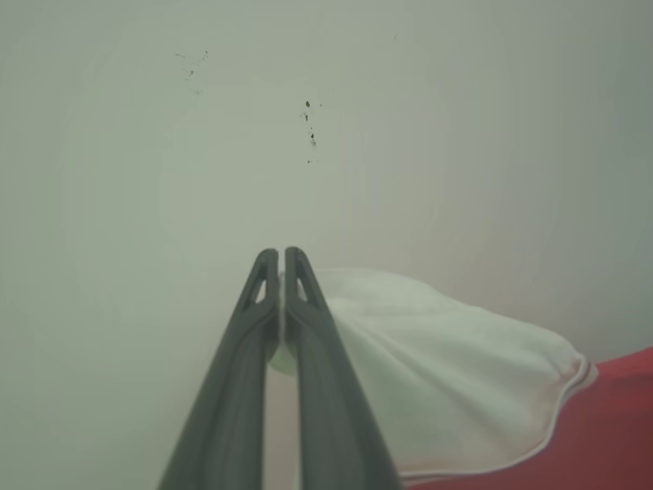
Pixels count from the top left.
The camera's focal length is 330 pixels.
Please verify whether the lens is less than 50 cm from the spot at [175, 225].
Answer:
Yes.
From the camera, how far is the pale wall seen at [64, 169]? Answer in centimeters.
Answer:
30.0 cm, roughly.
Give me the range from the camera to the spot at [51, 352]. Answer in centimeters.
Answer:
Close to 24.4 cm.
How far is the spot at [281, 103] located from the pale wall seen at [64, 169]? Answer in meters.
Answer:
Around 0.236 m.
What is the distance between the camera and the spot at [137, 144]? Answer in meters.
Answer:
Its depth is about 0.325 m.
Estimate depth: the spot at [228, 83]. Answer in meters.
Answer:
It's about 0.347 m away.
